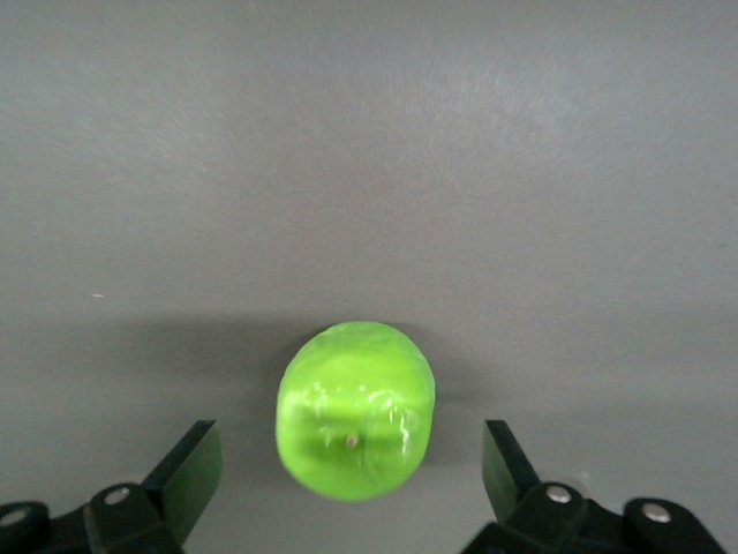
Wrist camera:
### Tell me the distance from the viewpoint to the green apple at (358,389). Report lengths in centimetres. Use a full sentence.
The green apple at (358,389) sits 17.1 centimetres from the camera.

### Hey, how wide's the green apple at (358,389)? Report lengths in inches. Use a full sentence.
Measured across, the green apple at (358,389) comes to 2.5 inches.

